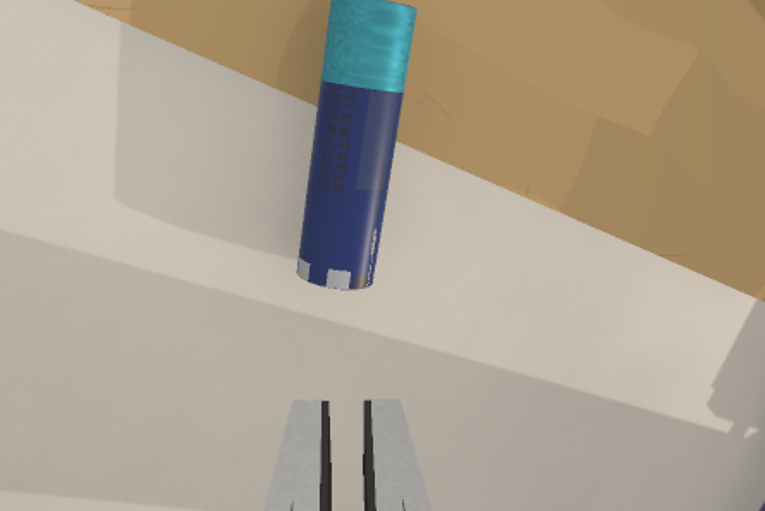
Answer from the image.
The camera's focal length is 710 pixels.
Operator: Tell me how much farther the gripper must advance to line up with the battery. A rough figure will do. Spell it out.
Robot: Nine centimetres.
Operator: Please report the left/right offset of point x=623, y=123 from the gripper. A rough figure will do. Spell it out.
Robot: Nine centimetres right.
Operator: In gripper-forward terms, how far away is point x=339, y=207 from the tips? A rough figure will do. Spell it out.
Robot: Eight centimetres.
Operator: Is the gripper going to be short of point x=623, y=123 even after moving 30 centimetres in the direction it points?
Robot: No.
